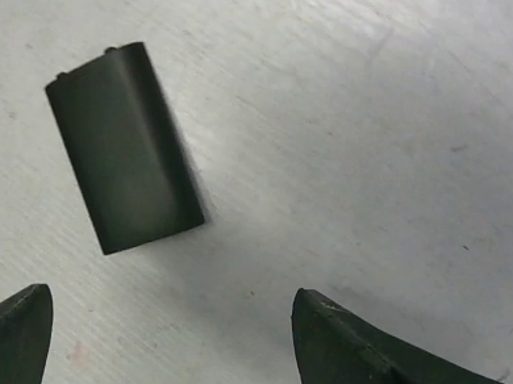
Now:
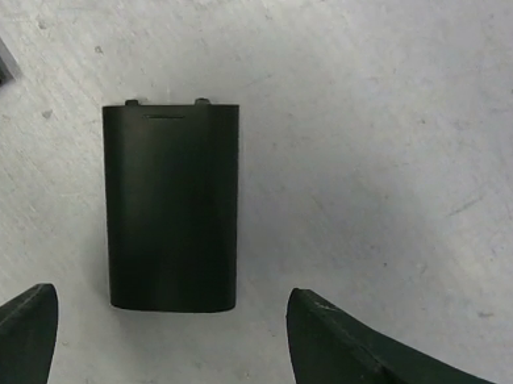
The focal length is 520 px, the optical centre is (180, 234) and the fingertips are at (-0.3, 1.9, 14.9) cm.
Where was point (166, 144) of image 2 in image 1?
[96, 96]
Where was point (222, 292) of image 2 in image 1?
[187, 208]
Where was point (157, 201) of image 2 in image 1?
[107, 149]
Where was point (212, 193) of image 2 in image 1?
[147, 124]
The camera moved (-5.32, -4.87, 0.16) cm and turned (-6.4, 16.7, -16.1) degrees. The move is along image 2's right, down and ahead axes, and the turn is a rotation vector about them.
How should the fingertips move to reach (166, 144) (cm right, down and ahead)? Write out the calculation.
In image 1: (96, 96)
Lens distortion: small
Corrected for the turn = (96, 96) rotated by (6.4, -16.7, 16.1) degrees = (-19, -26)
Shift in x = -19 − 166 = -185 px
Pixels from centre = -19 − 180 = -199 px
Depth = (focal length × move right − pixels from centre × move ahead) / shift = (520 × (-5.32) − (-199) × 0.16) / (-185) = (-2766.4 − (-31.84)) / (-185) = -2734.56 / (-185) = 14.8 cm
Right of the camera = (x − centre x) × depth / focal length = (166 − 180) × 14.8 / 520 = -0.4 cm
Down from the camera = (y − centre y) × depth / focal length = (144 − 234) × 14.8 / 520 = -2.6 cm
From the fingertips = (right, down, depth) − fingertips = (-0.4, -2.6, 14.8) − (-0.3, 1.9, 14.9) = (-0.1, -4.5, -0.1) cm
Between the fingers? no
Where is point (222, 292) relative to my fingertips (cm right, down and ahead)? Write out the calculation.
In image 1: (187, 208)
Lens distortion: small
Corrected for the turn = (187, 208) rotated by (6.4, -16.7, 16.1) degrees = (49, 129)
Shift in x = 49 − 222 = -173 px
Pixels from centre = 49 − 180 = -131 px
Depth = (focal length × move right − pixels from centre × move ahead) / shift = (520 × (-5.32) − (-131) × 0.16) / (-173) = (-2766.4 − (-20.96)) / (-173) = -2745.44 / (-173) = 15.9 cm
Right of the camera = (x − centre x) × depth / focal length = (222 − 180) × 15.9 / 520 = 1.3 cm
Down from the camera = (y − centre y) × depth / focal length = (292 − 234) × 15.9 / 520 = 1.8 cm
From the fingertips = (right, down, depth) − fingertips = (1.3, 1.8, 15.9) − (-0.3, 1.9, 14.9) = (1.6, -0.1, 1.0) cm
Between the fingers? maybe
